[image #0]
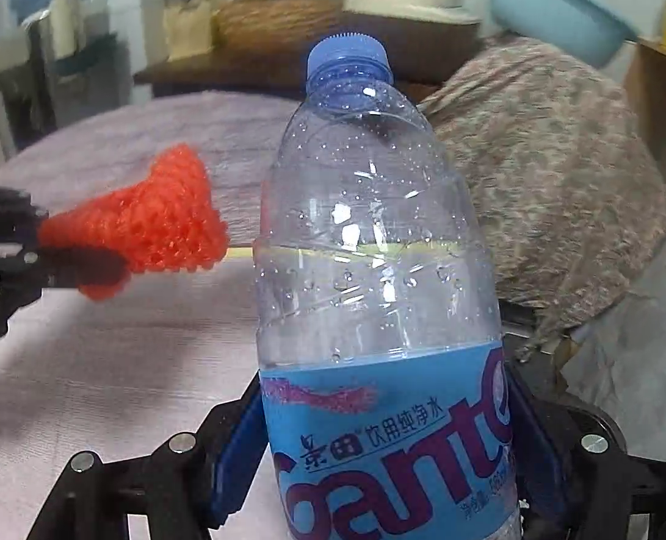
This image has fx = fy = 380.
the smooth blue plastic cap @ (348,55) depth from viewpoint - 4.6 inches.
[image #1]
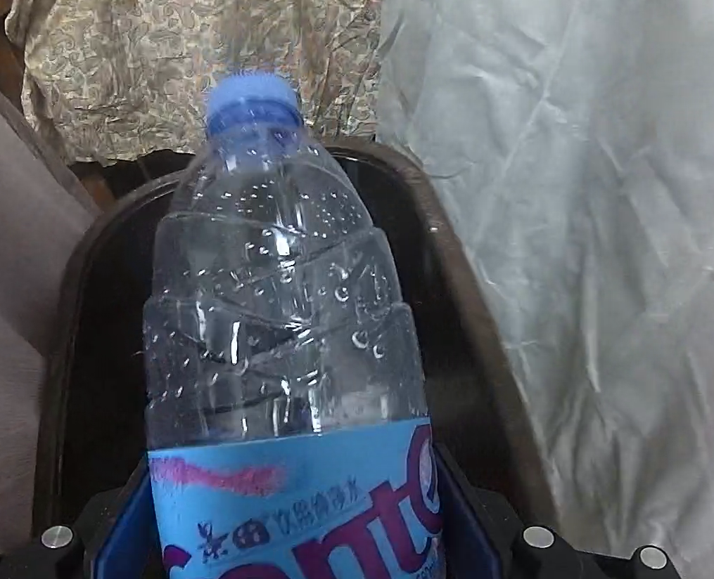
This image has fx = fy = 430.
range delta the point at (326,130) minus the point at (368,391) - 24.9 inches.
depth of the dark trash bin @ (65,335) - 7.3 inches.
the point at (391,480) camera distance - 3.0 inches.
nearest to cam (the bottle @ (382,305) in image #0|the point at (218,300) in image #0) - The bottle @ (382,305) in image #0.
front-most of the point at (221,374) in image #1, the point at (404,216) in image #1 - The point at (221,374) in image #1.
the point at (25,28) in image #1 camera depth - 15.9 inches.
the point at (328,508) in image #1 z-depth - 2.7 inches.
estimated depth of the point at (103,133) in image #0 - 18.5 inches.
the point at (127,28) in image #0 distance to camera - 30.4 inches.
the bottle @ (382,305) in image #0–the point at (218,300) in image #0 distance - 7.5 inches.
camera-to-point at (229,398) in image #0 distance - 7.8 inches.
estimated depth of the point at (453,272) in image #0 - 3.4 inches.
